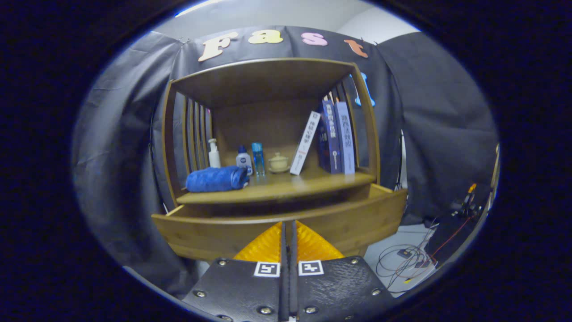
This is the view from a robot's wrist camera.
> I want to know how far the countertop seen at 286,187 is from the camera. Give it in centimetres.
35.8
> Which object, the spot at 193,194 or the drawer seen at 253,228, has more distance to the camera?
spot at 193,194
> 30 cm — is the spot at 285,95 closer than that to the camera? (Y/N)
N
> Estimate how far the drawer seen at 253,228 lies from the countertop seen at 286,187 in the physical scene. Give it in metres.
0.170
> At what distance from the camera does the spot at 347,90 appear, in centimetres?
41.7
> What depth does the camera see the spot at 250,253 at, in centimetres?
8.2
